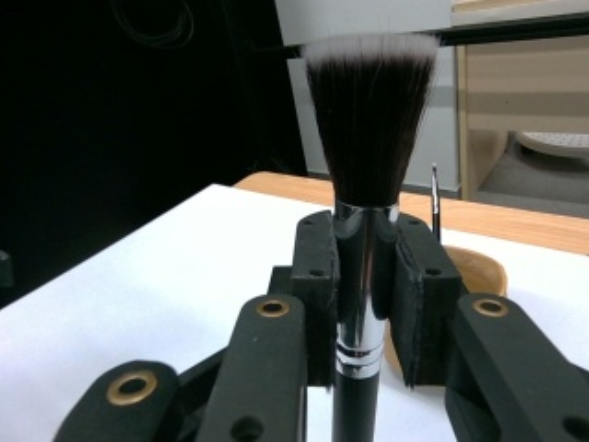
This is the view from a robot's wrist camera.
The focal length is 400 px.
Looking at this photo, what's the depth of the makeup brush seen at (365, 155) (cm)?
It's roughly 8 centimetres from the lens.
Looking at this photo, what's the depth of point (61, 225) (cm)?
It's roughly 128 centimetres from the lens.
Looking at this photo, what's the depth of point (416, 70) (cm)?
It's roughly 7 centimetres from the lens.
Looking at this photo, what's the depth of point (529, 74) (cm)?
It's roughly 119 centimetres from the lens.
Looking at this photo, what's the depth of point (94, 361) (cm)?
It's roughly 37 centimetres from the lens.
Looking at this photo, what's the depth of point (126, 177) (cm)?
It's roughly 141 centimetres from the lens.
